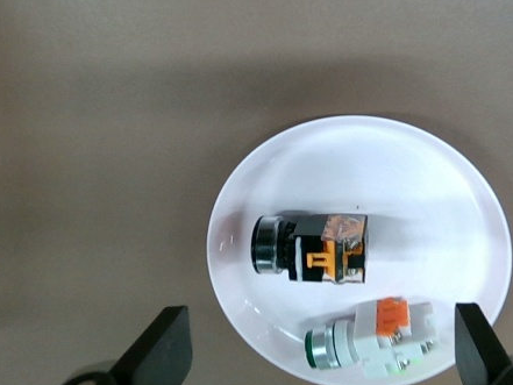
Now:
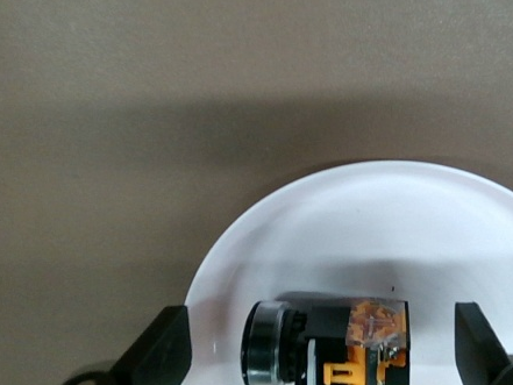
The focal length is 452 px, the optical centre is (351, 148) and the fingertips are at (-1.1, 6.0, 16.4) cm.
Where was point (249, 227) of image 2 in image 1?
[253, 164]
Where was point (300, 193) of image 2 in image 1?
[289, 140]
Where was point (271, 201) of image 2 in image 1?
[268, 145]
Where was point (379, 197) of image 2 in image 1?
[348, 142]
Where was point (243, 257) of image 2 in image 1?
[250, 186]
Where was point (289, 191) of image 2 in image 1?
[280, 138]
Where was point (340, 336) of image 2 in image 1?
[317, 234]
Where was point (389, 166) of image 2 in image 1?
[352, 119]
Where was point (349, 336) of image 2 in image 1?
[324, 235]
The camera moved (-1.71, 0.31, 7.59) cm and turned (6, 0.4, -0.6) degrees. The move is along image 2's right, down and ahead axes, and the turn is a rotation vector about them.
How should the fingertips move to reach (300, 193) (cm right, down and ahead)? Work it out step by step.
Match in image 1: (289, 140)
Lens distortion: small
With the camera's turn undone = (289, 140) rotated by (-6, -0.4, 0.6) degrees = (285, 187)
Disparity in x = 285 - 300 = -15 px
Pixels from centre = 285 - 351 = -66 px
Depth = (focal length * move right - pixels from centre * move ahead) / disparity = (452 * (-1.71) - (-66) * 7.59) / (-15) = (-772.92 - (-500.94)) / (-15) = -271.98 / (-15) = 18.1 cm
Right of the camera = (x - centre x) * depth / focal length = (300 - 351) * 18.1 / 452 = -2.0 cm
Down from the camera = (y - centre y) * depth / focal length = (193 - 148) * 18.1 / 452 = 1.8 cm
From the fingertips = (right, down, depth) - fingertips = (-2.0, 1.8, 18.1) - (-1.1, 6.0, 16.4) = (-0.9, -4.2, 1.7) cm
If I closed now, would that point be between the fingertips? no
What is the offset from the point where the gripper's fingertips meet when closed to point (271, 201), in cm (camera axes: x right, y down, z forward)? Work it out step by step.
Match in image 1: (268, 145)
Lens distortion: small
With the camera's turn undone = (268, 145) rotated by (-6, -0.4, 0.6) degrees = (264, 192)
Disparity in y = 192 - 201 = -9 px, too small to triangulate
Depth: about 18.6 cm
Right of the camera = (x - centre x) * depth / focal length = (271 - 351) * 18.6 / 452 = -3.3 cm
Down from the camera = (y - centre y) * depth / focal length = (201 - 148) * 18.6 / 452 = 2.2 cm
From the fingertips = (right, down, depth) - fingertips = (-3.3, 2.2, 18.6) - (-1.1, 6.0, 16.4) = (-2.2, -3.8, 2.2) cm
If I closed now, would that point be between the fingertips? no
